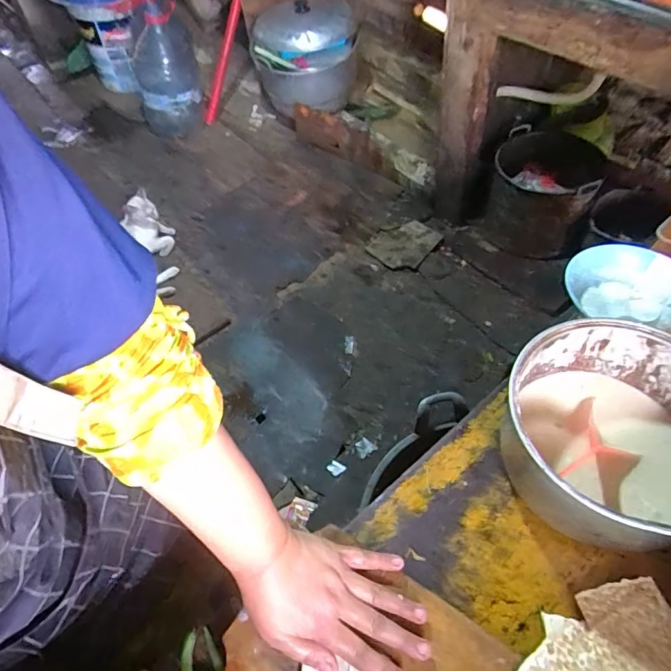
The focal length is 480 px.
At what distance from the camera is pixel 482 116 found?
1.35 meters

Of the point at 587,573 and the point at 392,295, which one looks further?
the point at 392,295

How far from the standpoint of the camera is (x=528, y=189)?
146.9 cm

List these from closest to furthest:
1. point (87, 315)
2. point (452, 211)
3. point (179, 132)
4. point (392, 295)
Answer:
1. point (87, 315)
2. point (392, 295)
3. point (452, 211)
4. point (179, 132)

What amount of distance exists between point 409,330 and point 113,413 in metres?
1.19

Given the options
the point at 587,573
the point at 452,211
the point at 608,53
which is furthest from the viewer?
the point at 452,211

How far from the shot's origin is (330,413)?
49.01 inches

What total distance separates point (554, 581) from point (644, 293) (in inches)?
14.99

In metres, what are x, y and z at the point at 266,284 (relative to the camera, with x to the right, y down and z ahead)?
(-0.215, -0.159, 1.491)

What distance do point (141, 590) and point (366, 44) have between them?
237.0cm

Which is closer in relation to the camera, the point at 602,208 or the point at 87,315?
the point at 87,315

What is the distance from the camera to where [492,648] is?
0.39 metres

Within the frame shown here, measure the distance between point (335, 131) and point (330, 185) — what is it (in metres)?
0.19

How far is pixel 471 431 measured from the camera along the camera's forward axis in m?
0.53

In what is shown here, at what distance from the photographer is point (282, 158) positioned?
1.92 m

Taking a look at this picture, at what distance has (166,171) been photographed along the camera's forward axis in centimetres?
201.1

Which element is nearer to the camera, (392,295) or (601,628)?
(601,628)

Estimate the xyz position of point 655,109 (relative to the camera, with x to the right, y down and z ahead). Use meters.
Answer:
(1.031, -0.728, 1.549)

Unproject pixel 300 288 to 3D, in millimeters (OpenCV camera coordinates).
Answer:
(-109, -148, 1499)

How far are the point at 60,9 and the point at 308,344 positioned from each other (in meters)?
1.92

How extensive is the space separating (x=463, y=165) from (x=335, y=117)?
1.745ft

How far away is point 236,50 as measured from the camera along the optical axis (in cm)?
231.7

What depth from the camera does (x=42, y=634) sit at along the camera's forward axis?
1.361 feet
